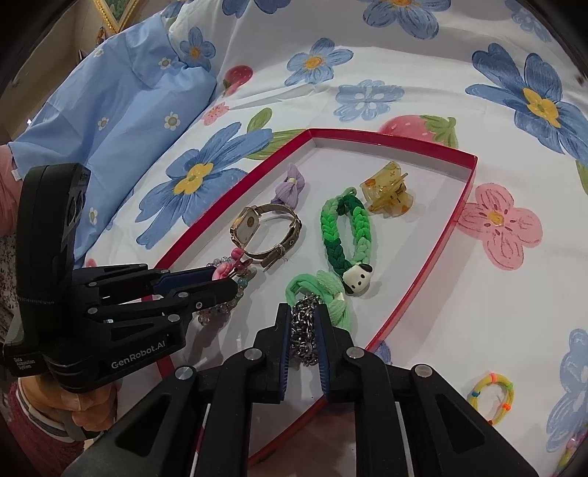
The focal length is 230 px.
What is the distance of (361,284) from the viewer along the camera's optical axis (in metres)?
0.133

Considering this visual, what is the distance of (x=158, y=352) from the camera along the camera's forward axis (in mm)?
90

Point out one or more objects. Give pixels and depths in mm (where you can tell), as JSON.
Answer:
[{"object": "blue pillow", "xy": [121, 110]}, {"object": "yellow beaded ring", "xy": [491, 397]}, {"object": "red-rimmed white tray", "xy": [452, 219], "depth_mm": 115}, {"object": "silver chain", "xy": [302, 331]}]

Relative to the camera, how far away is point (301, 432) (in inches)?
3.85

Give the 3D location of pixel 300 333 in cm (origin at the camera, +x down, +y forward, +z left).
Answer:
(4.9, 13.1, -0.1)

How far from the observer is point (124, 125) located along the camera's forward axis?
0.407 meters

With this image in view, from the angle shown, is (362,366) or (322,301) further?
(322,301)

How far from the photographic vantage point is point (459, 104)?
0.190 metres

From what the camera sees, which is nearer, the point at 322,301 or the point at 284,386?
the point at 284,386

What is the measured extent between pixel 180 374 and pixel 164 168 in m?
0.494

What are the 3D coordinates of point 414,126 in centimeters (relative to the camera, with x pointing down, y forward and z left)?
(-14.5, 20.8, -13.4)

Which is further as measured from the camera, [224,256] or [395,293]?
[224,256]

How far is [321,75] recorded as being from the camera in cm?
31.8

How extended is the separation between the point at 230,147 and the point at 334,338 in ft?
1.150

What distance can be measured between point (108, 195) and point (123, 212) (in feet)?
0.310

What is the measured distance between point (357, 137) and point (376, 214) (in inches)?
4.32

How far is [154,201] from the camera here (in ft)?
1.155

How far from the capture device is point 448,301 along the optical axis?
11.3 centimetres
